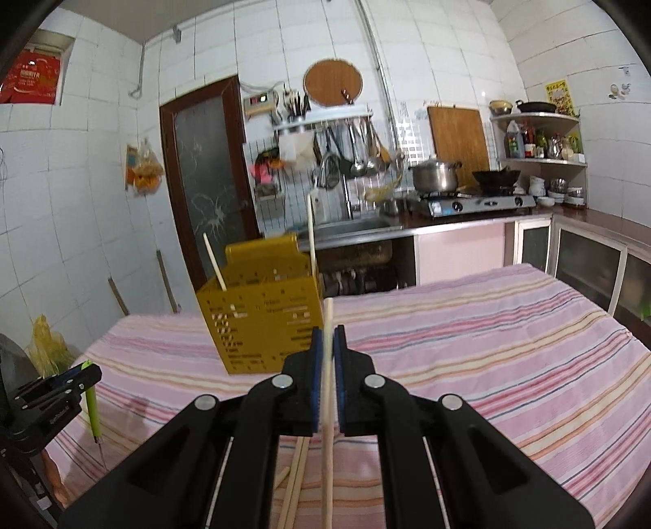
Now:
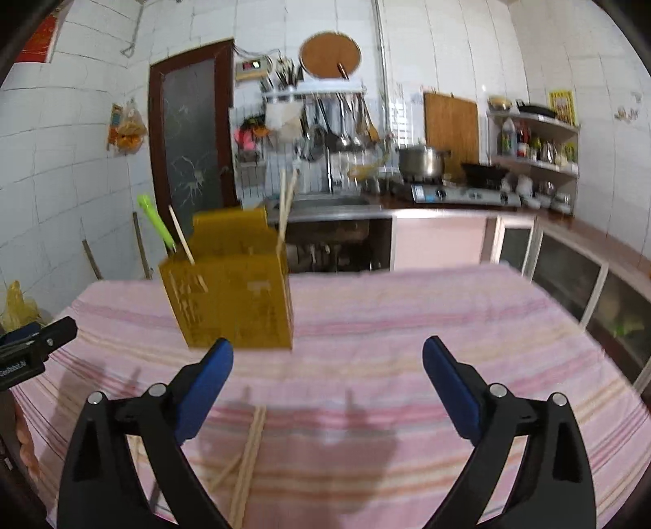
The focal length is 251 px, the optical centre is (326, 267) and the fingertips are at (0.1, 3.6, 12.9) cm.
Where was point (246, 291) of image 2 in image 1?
[284, 314]
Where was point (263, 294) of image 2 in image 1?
[300, 316]
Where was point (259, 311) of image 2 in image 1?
[298, 333]
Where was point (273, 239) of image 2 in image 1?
[306, 263]
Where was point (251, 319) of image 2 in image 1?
[291, 341]
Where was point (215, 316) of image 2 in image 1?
[253, 340]
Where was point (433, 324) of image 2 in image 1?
[466, 330]
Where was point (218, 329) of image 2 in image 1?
[257, 352]
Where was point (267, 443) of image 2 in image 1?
[313, 456]
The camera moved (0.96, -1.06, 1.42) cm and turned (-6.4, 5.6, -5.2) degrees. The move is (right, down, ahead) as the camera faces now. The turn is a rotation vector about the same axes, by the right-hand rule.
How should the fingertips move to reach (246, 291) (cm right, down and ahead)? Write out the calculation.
Match in image 1: (284, 314)
Lens distortion: too large to triangulate
Depth by eye ≈ 26.9 cm
Right of the camera ≈ -8.9 cm
Down from the camera ≈ 2.6 cm
Offset = (right, down, depth) − fingertips = (-8.9, 2.6, 26.9) − (0.1, 3.6, 12.9) = (-9.0, -1.0, 14.0) cm
Would the fingertips close on that exact spot? no
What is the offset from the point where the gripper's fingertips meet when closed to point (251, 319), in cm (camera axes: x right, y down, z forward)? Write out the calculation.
Match in image 1: (291, 341)
Lens distortion: small
Without the rotation = (291, 341) rotated by (6.4, -5.6, 5.2) degrees = (261, 308)
Parallax in y = 308 − 319 = -11 px
Pixels from centre = 308 − 267 = 41 px
Depth = (focal length × move down − pixels from centre × move ahead) / parallax = (251 × (-1.06) − 41 × 1.42) / (-11) = (-266.06 − 58.22) / (-11) = -324.28 / (-11) = 29.5 cm
Right of the camera ≈ -9.2 cm
Down from the camera ≈ 6.4 cm
Offset = (right, down, depth) − fingertips = (-9.2, 6.4, 29.5) − (0.1, 3.6, 12.9) = (-9.3, 2.8, 16.6) cm
Would the fingertips close on that exact spot? no
